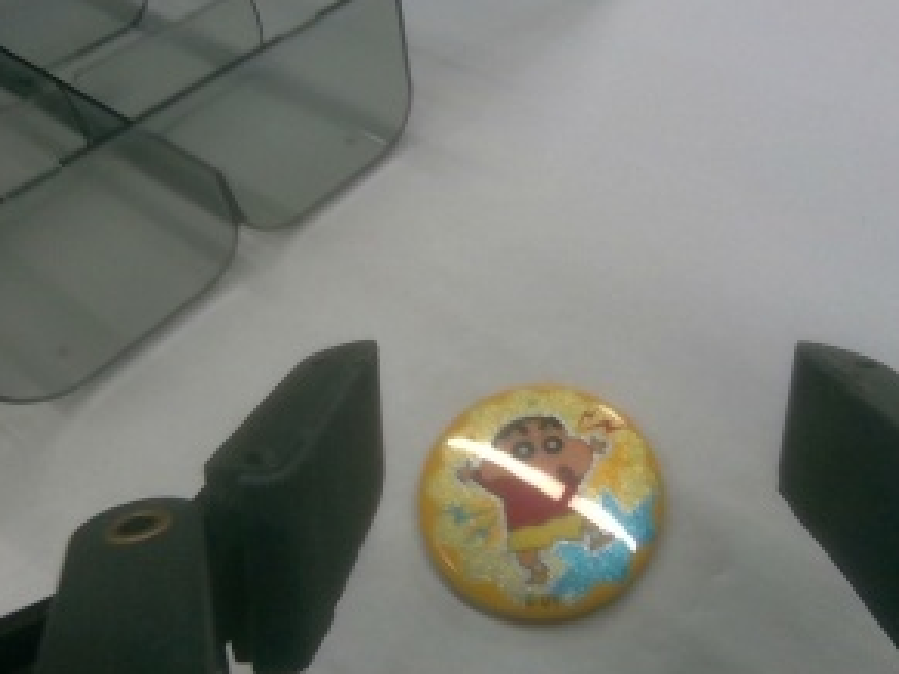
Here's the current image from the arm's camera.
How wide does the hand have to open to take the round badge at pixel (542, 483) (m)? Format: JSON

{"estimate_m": 0.044}

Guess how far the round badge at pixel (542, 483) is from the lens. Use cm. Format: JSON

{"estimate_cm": 12.3}

